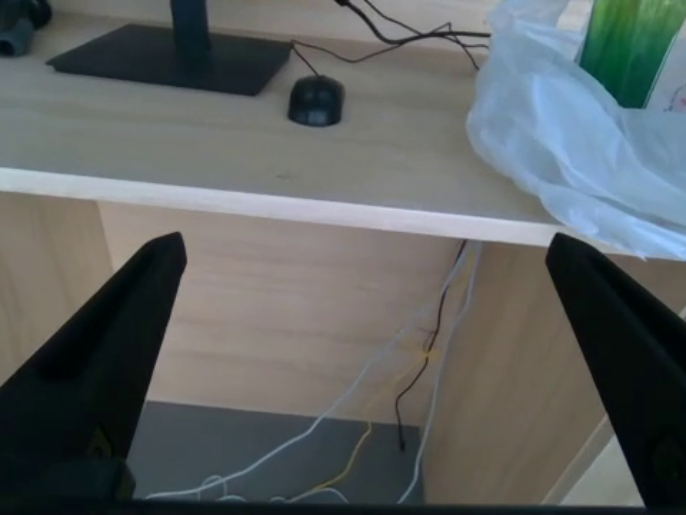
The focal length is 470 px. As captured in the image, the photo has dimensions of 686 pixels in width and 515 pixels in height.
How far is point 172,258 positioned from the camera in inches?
4.66

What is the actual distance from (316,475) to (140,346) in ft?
3.60

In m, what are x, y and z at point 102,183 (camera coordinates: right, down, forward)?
(-0.172, -0.052, 0.326)

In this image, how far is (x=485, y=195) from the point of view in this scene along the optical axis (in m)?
0.35

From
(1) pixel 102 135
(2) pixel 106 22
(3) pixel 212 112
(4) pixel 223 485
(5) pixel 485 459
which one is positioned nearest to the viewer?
(1) pixel 102 135

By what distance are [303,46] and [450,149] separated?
0.31 m

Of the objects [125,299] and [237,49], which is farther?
[237,49]

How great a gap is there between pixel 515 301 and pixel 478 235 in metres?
0.40

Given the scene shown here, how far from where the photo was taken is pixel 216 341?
105.1 centimetres

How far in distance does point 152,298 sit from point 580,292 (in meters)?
0.10

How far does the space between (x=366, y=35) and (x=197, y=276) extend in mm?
561

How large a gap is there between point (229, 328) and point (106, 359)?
0.97 metres

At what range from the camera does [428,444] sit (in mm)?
1066

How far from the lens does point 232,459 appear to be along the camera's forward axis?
3.571ft

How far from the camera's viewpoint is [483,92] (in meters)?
0.37

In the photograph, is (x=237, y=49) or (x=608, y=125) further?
(x=237, y=49)

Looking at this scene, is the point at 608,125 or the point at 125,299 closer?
the point at 125,299

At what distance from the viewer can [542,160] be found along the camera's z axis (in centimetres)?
31.0

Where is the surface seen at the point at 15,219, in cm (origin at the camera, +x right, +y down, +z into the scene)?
(-46.9, -5.4, 64.8)

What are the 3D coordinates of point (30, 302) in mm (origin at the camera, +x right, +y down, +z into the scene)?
(-488, 71, 708)

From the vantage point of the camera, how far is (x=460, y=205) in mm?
335

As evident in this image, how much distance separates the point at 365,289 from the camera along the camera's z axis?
3.062ft

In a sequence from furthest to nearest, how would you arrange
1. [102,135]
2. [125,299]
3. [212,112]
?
[212,112]
[102,135]
[125,299]
